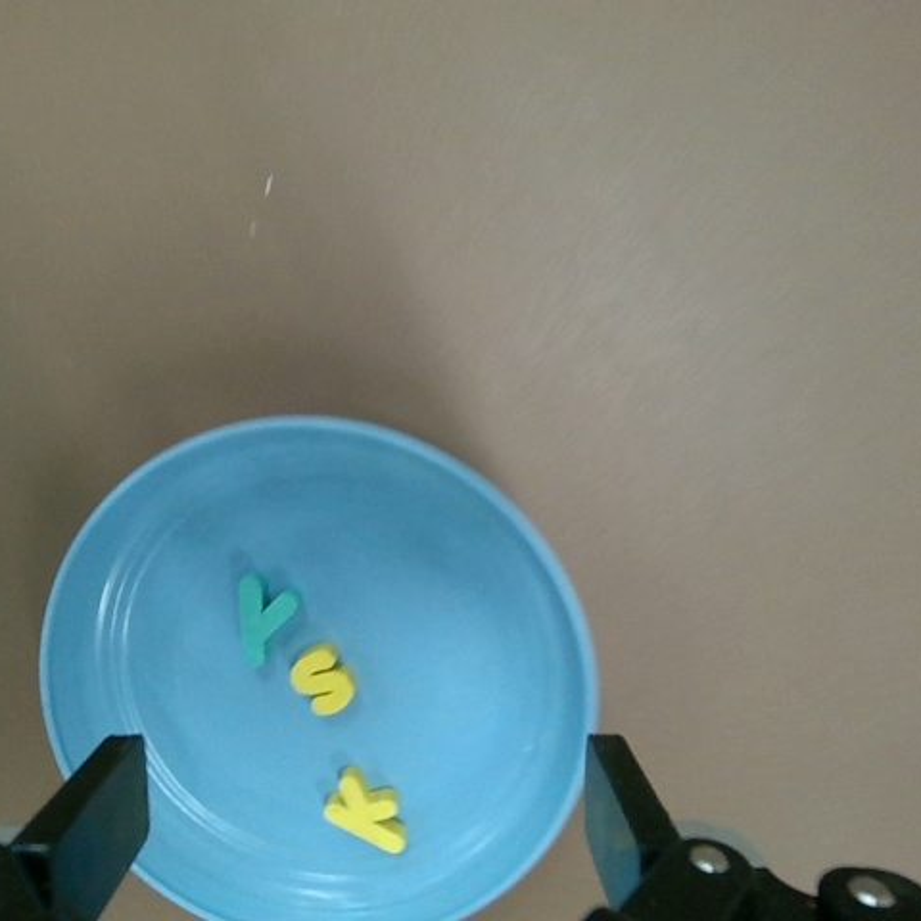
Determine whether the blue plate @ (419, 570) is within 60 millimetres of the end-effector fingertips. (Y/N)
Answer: N.
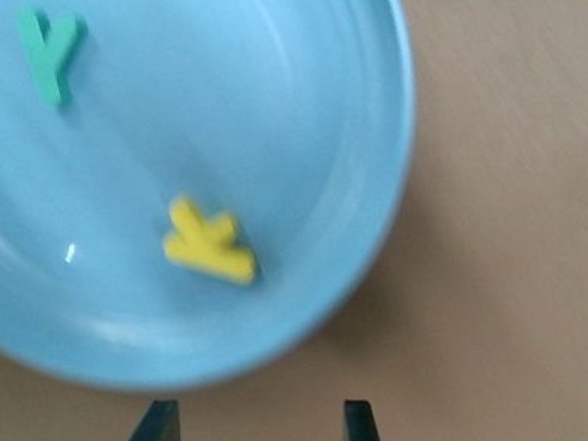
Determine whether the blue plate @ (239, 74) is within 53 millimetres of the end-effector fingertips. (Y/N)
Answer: N.
